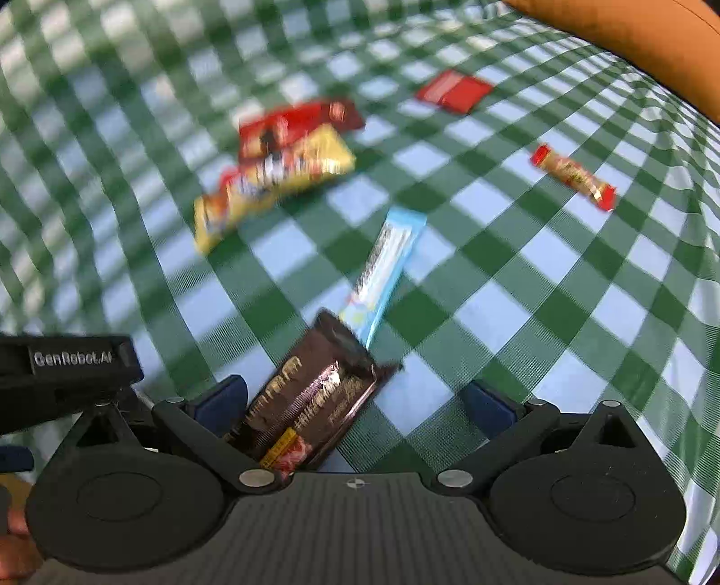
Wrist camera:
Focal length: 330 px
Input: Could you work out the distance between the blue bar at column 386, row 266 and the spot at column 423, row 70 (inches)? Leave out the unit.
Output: 10.4
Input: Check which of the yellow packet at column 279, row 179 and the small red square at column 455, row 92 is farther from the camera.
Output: small red square
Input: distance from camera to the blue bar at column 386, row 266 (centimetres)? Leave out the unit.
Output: 19.0
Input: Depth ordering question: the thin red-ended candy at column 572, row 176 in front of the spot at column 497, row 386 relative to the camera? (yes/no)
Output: No
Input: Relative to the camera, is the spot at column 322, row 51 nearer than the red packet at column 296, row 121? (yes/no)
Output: No
